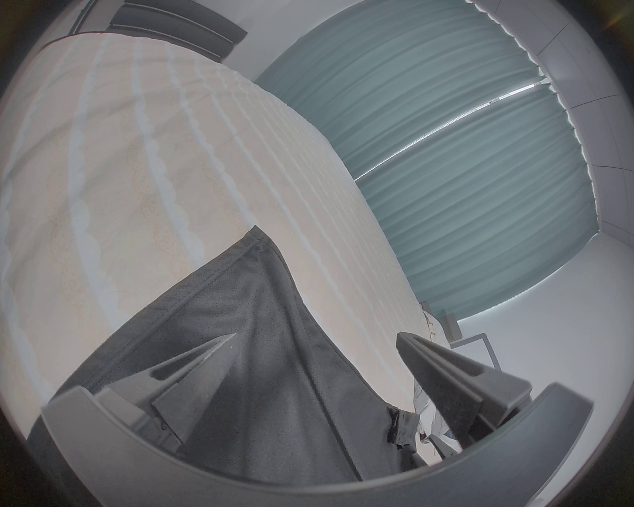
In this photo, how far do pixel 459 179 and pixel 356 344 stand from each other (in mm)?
1512

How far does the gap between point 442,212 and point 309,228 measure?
139.3 centimetres

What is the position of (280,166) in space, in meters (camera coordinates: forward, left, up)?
(0.310, 0.069, 0.170)

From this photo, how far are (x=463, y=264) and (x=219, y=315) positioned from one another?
1.78 meters

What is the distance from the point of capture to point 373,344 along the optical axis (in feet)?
1.00

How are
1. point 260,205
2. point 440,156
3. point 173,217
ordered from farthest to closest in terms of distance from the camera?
point 440,156 > point 260,205 > point 173,217

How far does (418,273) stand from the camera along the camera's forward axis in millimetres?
1430

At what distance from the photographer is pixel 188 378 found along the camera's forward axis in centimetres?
4.5

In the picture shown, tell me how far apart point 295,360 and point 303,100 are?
1.95 m

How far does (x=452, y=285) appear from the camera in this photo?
133.8cm

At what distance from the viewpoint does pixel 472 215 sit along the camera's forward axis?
108.3 cm

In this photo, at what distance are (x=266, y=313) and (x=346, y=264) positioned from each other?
0.776 ft

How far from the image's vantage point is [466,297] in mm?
1321

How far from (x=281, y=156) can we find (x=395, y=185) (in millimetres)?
1225

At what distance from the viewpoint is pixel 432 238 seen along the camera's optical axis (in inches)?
50.57

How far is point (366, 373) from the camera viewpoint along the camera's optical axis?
243 millimetres

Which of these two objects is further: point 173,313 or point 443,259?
point 443,259

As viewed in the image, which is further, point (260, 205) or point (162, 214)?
point (260, 205)

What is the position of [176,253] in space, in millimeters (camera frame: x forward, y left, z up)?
(111, 108, 0)

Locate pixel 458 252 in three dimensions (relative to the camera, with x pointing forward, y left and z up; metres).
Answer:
(1.227, -1.237, 0.013)

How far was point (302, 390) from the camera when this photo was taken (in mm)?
139

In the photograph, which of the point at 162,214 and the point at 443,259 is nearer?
the point at 162,214

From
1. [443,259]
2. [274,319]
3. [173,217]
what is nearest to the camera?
[173,217]
